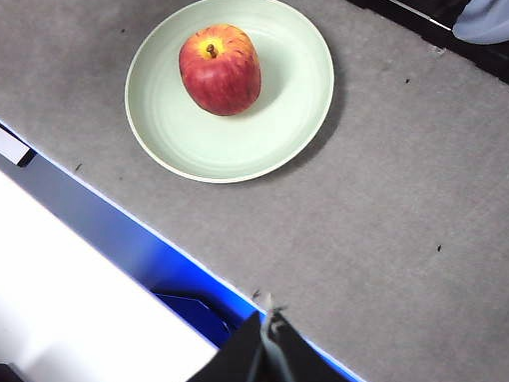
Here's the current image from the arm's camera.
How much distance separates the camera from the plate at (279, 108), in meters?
Depth: 0.434 m.
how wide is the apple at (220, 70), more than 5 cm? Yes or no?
yes
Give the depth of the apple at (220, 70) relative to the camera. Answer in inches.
That's 14.8 in.
